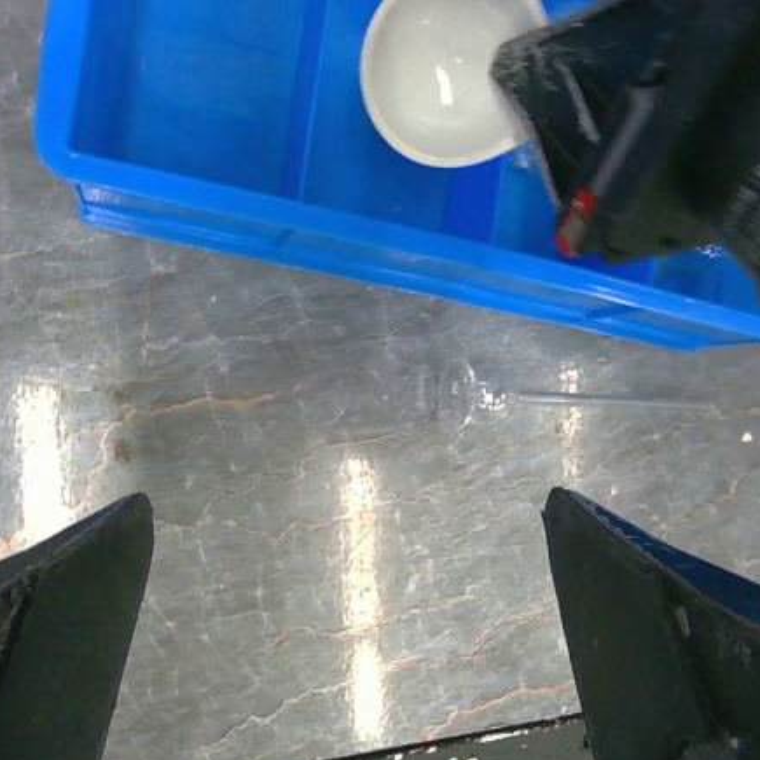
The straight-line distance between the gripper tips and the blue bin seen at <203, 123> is 9.1 inches.
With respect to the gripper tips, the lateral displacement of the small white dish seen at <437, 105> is 1.3 inches to the right.
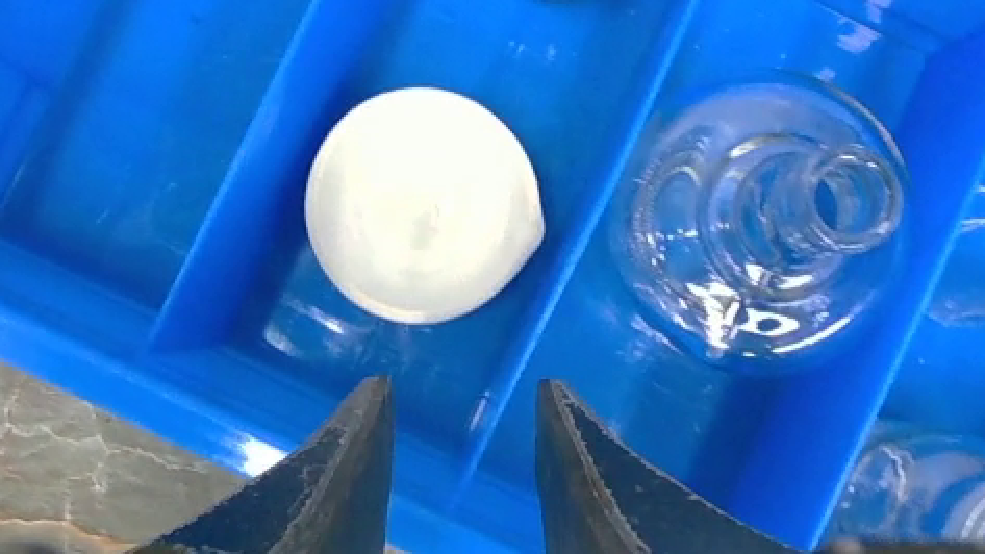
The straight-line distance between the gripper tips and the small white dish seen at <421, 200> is 3.6 inches.
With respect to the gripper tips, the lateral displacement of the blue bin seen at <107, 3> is 4.4 inches to the left.
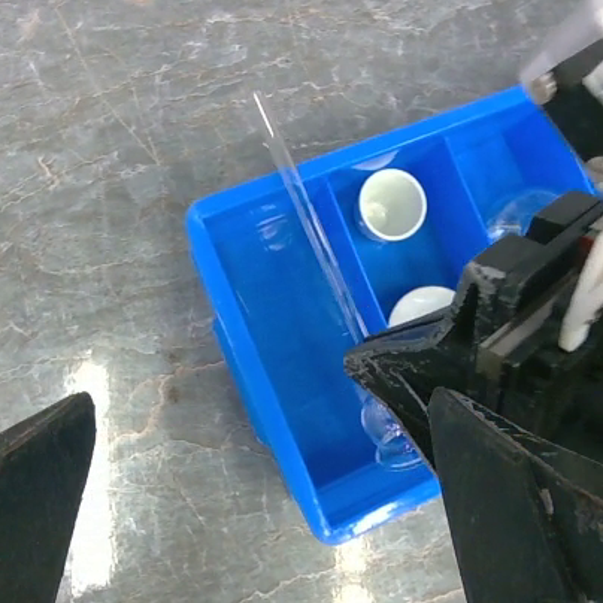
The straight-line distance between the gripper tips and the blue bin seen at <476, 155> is 13.8 inches.
